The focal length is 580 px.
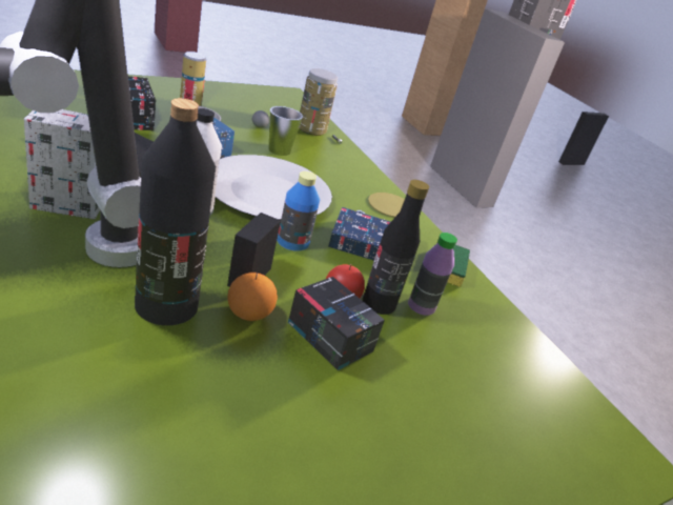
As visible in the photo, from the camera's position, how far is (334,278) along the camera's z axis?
2.942 ft

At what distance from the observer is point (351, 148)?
1.498 meters

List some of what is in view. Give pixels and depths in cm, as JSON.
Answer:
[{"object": "box", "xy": [334, 322], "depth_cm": 81.0}, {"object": "bottle", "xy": [299, 214], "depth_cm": 100.9}]

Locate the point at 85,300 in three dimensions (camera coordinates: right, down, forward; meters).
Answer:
(-0.350, 0.067, 0.834)

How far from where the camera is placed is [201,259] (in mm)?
800

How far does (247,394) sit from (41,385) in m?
0.239

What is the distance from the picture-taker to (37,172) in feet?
3.094

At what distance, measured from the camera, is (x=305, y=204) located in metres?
1.000

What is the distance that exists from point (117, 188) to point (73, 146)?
0.151 m

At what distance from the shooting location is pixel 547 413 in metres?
0.845

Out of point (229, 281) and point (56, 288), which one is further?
point (229, 281)

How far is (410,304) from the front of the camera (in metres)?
0.987

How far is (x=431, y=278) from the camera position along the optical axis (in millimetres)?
939

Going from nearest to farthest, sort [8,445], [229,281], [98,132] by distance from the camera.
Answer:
[8,445]
[98,132]
[229,281]

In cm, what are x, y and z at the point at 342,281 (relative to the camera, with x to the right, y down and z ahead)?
(1.0, 4.6, 91.7)

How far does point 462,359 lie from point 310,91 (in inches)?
32.72

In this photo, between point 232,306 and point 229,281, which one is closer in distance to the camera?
point 232,306

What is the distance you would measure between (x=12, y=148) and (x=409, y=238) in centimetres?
77.6
